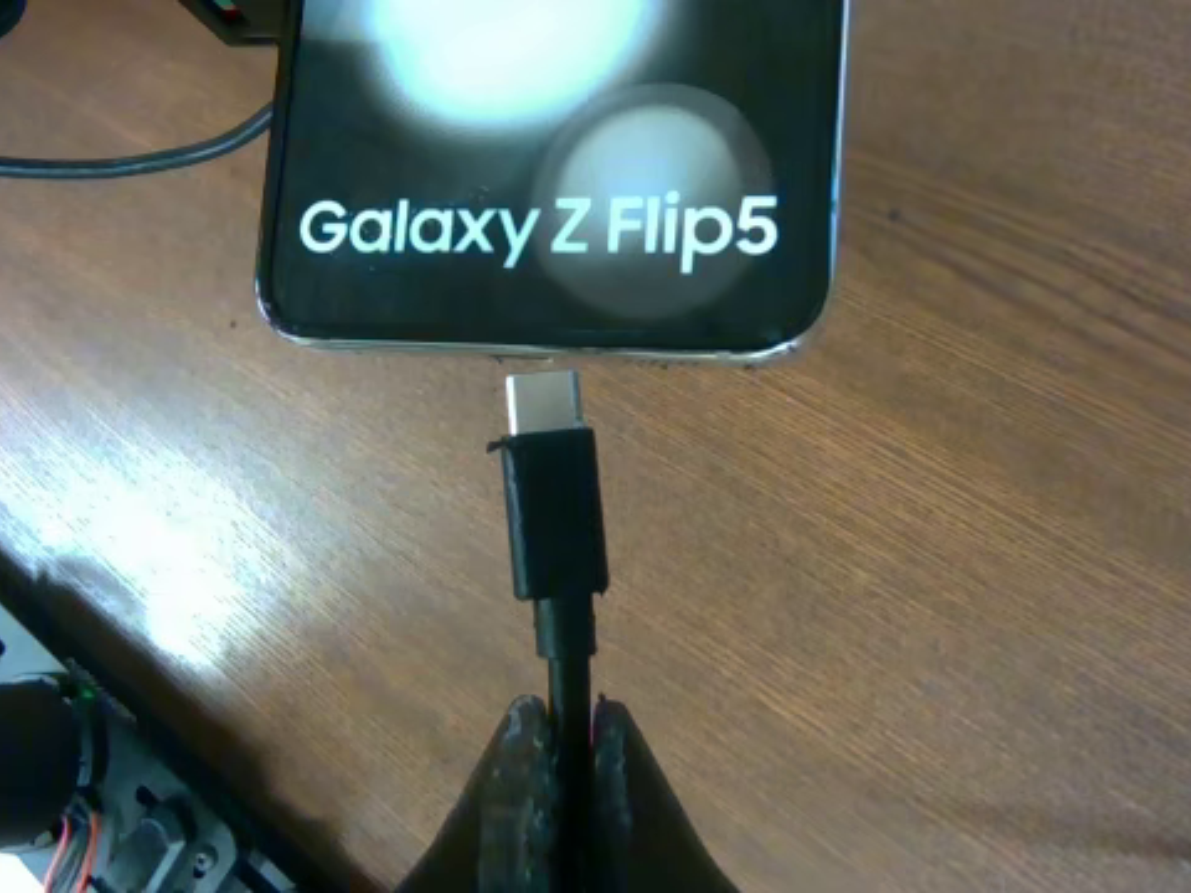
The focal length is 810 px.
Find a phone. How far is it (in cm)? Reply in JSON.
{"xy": [557, 159], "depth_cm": 9.4}
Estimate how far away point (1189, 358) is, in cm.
28.3
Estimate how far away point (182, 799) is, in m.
0.309
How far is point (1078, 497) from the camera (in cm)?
28.2
